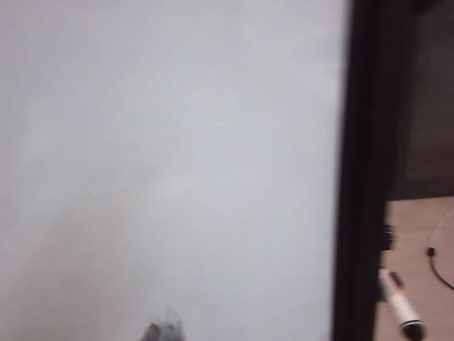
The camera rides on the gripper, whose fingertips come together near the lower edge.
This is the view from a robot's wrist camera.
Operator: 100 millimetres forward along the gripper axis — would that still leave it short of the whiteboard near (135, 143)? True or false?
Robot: True
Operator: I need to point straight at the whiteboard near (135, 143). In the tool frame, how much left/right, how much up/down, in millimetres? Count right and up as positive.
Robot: [-45, -45]
